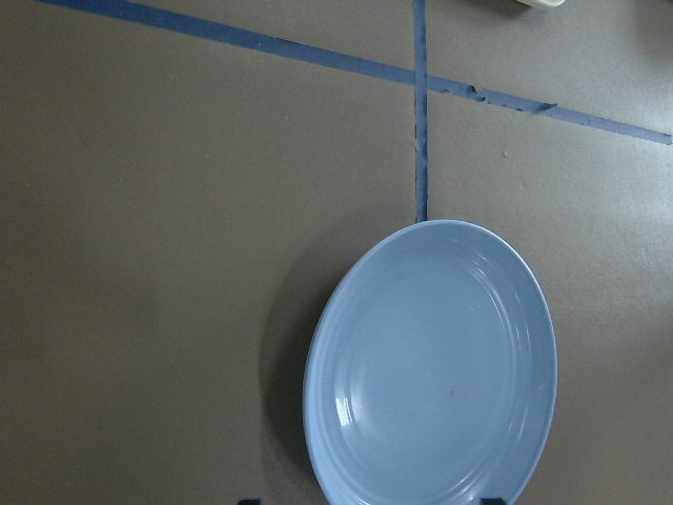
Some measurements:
1. What depth does the camera see the surface at x=253, y=379 at?
approx. 261 millimetres
2. What depth does the camera see the surface at x=369, y=176 at?
approx. 301 millimetres
3. What depth does the camera see the surface at x=456, y=56 at?
approx. 340 millimetres
4. What depth does the camera see the surface at x=299, y=411 at?
approx. 274 millimetres
5. What depth does the camera see the surface at x=200, y=91 at?
approx. 251 millimetres
6. What depth does the camera see the surface at x=371, y=295 at?
approx. 288 millimetres
7. How distant is the surface at x=371, y=295 from the surface at x=299, y=411?
approx. 78 millimetres
